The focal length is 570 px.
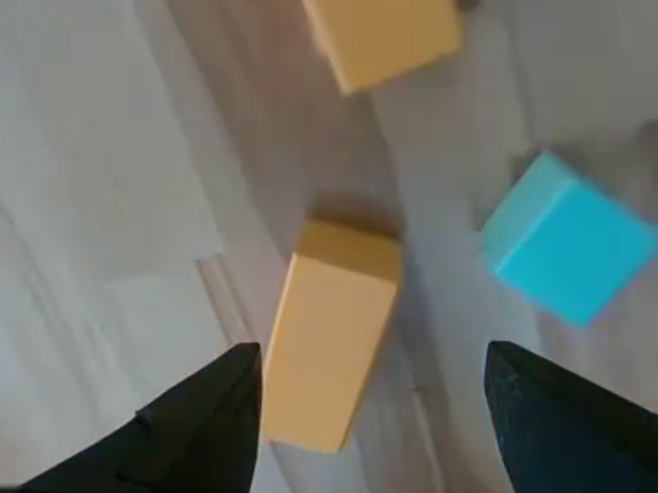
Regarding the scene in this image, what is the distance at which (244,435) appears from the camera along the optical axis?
8.8cm

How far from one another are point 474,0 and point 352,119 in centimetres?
4.2

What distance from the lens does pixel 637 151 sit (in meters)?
0.16

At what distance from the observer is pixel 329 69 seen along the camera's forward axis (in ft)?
0.51

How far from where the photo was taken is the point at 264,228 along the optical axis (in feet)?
0.57

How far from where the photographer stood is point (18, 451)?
0.21 m

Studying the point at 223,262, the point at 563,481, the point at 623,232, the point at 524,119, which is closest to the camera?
the point at 563,481

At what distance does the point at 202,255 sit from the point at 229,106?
0.05 meters

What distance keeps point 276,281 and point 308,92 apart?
0.190ft

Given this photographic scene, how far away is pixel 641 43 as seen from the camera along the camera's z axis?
147 mm

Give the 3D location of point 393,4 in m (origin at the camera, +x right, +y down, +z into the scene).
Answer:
(0.014, -0.051, 0.122)

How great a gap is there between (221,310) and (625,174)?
0.413ft

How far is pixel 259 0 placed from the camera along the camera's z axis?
0.495ft

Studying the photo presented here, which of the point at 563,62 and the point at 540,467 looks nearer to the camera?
the point at 540,467

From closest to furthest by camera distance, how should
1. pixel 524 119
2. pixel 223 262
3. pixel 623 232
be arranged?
pixel 623 232, pixel 524 119, pixel 223 262

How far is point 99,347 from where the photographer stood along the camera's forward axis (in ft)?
0.63

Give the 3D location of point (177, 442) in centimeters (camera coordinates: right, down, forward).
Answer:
(-1.8, 2.3, 6.6)

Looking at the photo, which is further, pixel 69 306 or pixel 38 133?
pixel 69 306

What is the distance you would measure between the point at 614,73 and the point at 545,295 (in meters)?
0.06

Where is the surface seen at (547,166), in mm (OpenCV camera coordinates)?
(57, -20, 149)

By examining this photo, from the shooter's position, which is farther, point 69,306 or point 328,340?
point 69,306

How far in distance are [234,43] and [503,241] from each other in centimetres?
8.8

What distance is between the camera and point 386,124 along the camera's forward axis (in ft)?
0.52
